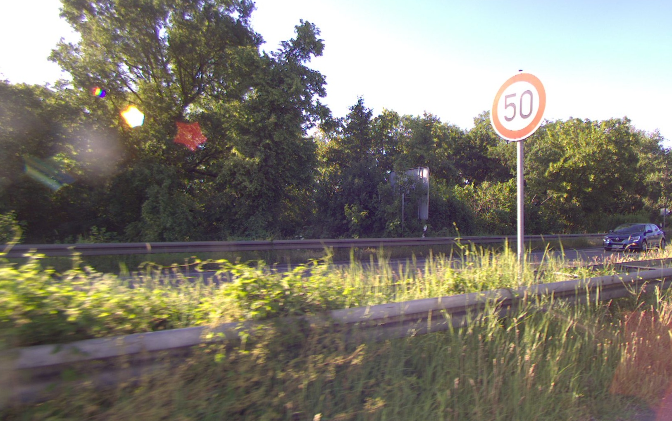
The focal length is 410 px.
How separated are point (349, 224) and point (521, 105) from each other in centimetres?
1361

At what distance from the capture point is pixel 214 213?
832 inches

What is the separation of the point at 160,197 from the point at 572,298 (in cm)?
1911

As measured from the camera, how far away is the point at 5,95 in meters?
23.2

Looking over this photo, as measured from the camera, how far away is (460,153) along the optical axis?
5913 centimetres

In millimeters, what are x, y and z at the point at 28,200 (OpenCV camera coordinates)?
(-17393, -566, 24260)

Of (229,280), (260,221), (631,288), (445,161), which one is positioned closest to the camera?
(631,288)

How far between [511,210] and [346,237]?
16.0 metres

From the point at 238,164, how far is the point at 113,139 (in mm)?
6436

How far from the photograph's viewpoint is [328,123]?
22625mm

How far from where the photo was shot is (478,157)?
55.5m

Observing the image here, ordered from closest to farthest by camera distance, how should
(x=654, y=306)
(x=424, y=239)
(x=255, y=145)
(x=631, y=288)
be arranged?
(x=654, y=306) → (x=631, y=288) → (x=424, y=239) → (x=255, y=145)

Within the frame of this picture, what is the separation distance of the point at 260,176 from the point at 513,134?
16800 mm

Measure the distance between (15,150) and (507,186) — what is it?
29925 mm

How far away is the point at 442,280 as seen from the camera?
410 centimetres

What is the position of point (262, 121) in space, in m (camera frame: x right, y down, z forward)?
(-3.74, -4.35, 21.11)

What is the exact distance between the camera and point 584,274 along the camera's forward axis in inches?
179

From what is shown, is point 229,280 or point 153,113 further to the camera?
point 153,113

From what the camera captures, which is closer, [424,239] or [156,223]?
[424,239]

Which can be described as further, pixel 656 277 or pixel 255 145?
pixel 255 145

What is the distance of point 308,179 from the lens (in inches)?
851

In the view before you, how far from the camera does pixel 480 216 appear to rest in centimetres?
2673

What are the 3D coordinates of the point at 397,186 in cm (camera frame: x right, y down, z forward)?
(270, -99, 1759)
